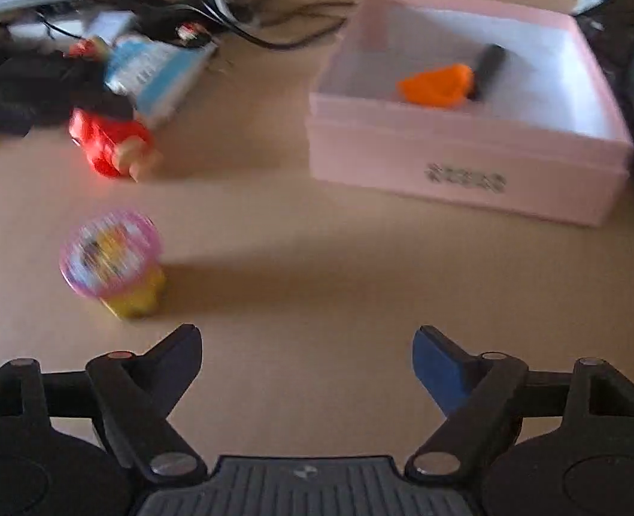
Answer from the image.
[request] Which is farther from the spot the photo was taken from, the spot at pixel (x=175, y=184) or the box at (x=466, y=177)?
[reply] spot at pixel (x=175, y=184)
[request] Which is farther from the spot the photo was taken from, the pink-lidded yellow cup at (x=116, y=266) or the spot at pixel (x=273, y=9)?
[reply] spot at pixel (x=273, y=9)
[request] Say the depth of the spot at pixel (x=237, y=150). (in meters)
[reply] 0.320
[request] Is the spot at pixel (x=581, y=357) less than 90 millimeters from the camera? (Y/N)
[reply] N
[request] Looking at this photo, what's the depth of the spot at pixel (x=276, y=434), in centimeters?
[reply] 20.2
